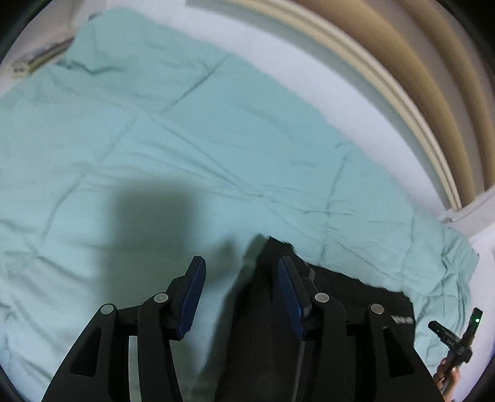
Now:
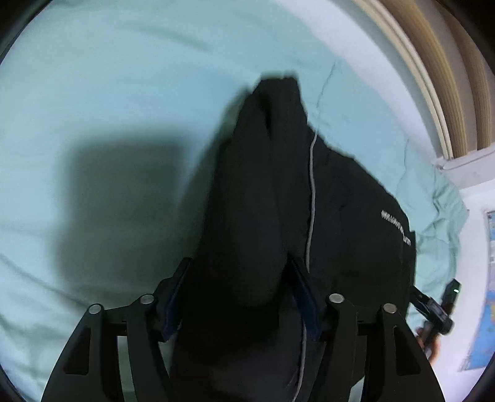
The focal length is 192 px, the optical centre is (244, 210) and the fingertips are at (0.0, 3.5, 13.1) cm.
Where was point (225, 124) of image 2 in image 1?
[247, 267]
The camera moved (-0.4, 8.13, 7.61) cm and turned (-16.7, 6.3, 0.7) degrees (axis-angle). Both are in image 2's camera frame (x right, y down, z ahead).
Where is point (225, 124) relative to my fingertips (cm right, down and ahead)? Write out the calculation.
Same point in image 1: (247, 267)
Lens distortion: too large to triangulate
Depth ≈ 20.4 cm
Right of the camera ≈ -2.2 cm
Down from the camera ≈ -9.9 cm
Offset = (right, down, depth) - fingertips = (-2.2, -9.9, 20.4) - (0.0, 3.5, 13.1) = (-2.2, -13.4, 7.3) cm
Between the fingers? no
